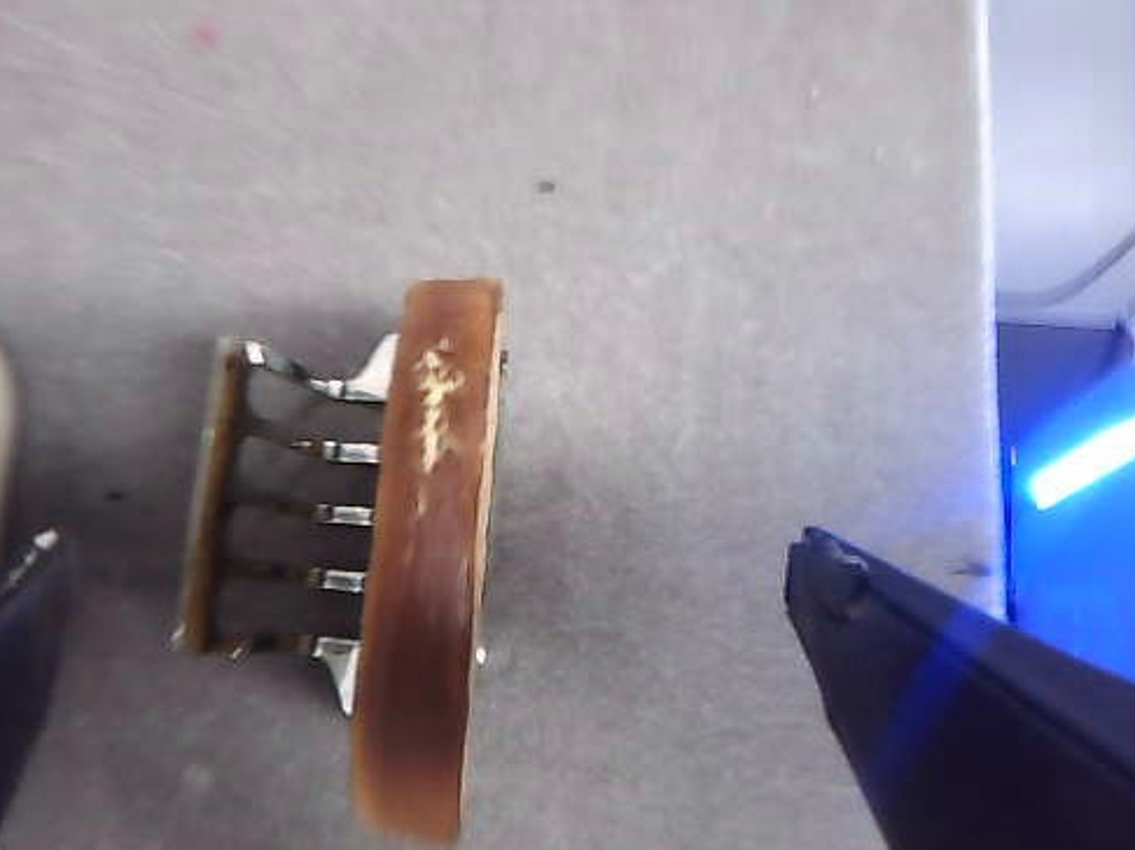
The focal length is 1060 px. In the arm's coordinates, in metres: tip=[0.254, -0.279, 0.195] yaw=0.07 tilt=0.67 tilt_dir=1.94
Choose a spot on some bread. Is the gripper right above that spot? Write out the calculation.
Bread: at (433, 566)
Where the gripper would land: (496, 587)
Error right in the image: about -0.010 m
Error up in the image: about 0.004 m
Image right, in the arm's axes = (cos(yaw), sin(yaw)) = (cos(0.07), sin(0.07)) = (0.998, 0.070)
Image up, in the arm's axes = (-sin(yaw), cos(yaw)) = (-0.070, 0.998)
Move = error right * image right + error up * image up = -0.010 * (0.998, 0.070) + 0.004 * (-0.070, 0.998) = (-0.010, 0.003) m
Target = tip + move = (0.254, -0.279) + (-0.010, 0.003) = (0.244, -0.276) m
Distance to move = sqrt((-0.010)^2 + 0.003^2) = 0.010 m
Lined up (within 0.02 m)? 0.010 < 0.02, so yes
